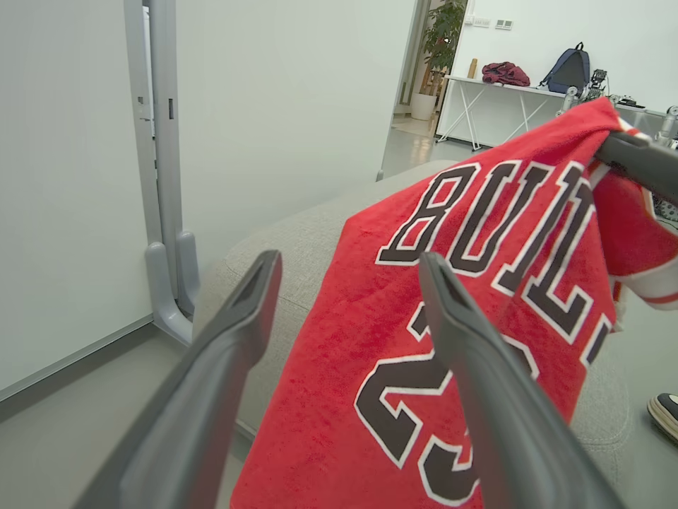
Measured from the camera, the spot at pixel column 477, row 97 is 3512 millimeters away.
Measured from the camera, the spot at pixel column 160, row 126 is 591 millimeters away.
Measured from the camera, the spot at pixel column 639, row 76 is 2783 millimeters away.
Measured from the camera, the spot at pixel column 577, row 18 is 2894 millimeters away.
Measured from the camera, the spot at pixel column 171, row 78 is 572 millimeters away.
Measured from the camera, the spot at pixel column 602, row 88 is 2858 millimeters away.
